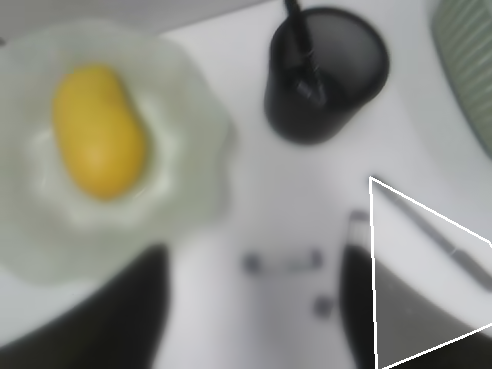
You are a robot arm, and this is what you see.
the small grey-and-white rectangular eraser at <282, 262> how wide ~1.8 cm
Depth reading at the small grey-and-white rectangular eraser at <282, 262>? ~31.8 cm
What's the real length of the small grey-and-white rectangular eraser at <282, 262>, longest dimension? ~6.7 cm
